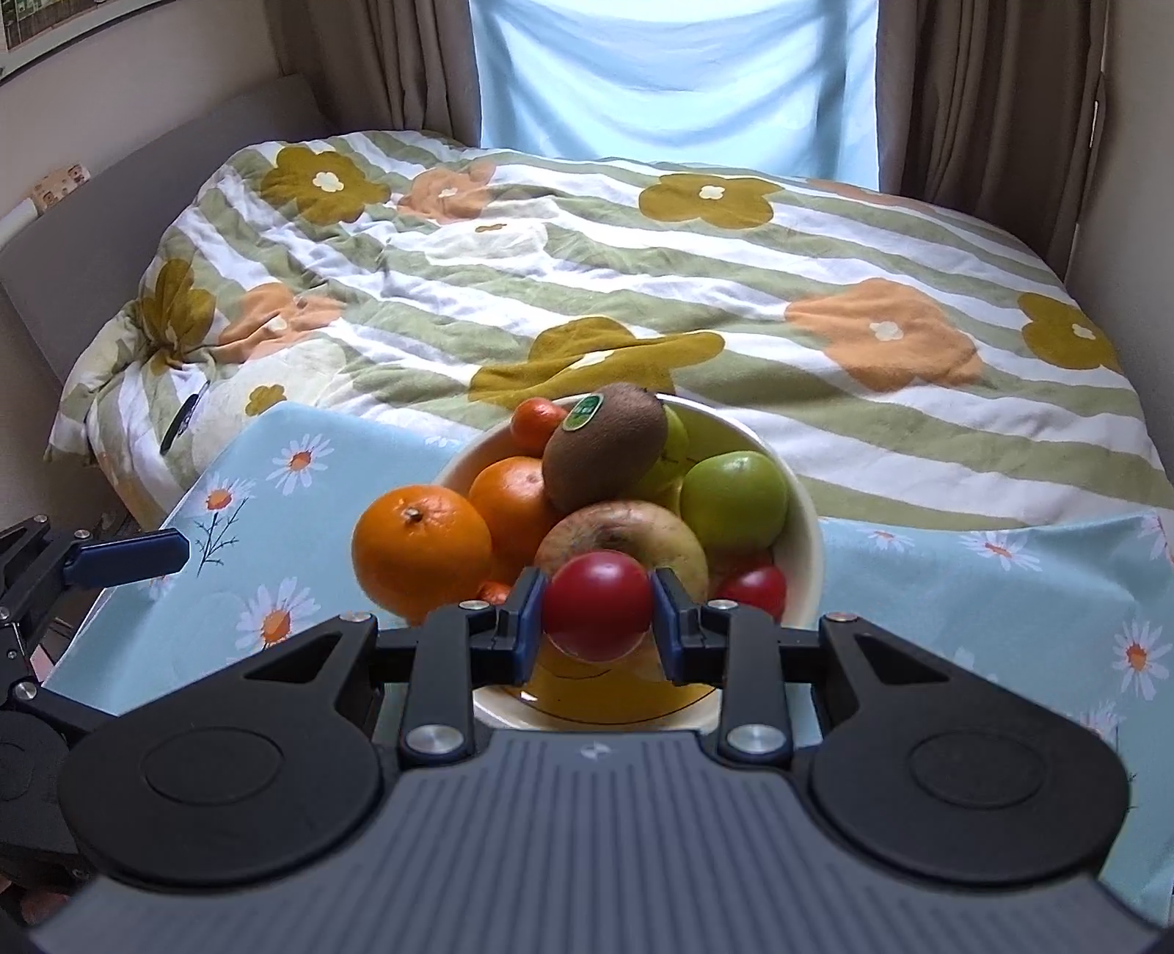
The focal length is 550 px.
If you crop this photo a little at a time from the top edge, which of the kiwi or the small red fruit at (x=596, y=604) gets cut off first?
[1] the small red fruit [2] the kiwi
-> [2] the kiwi
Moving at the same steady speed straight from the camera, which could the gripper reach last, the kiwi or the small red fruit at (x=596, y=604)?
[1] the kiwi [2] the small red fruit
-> [1] the kiwi
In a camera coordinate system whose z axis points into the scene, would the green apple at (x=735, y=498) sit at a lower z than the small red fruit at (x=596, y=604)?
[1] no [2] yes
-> [1] no
